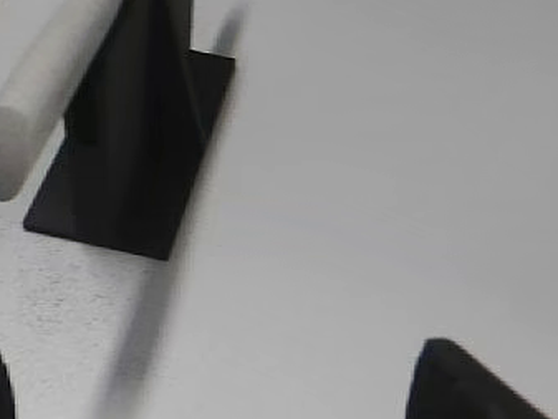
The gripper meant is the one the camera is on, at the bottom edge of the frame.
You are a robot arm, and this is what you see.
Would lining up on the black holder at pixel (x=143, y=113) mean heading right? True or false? false
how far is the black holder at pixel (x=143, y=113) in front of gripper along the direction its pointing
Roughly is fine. 29 cm
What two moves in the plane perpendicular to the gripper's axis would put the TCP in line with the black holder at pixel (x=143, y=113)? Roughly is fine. 3 cm to the left / 4 cm down
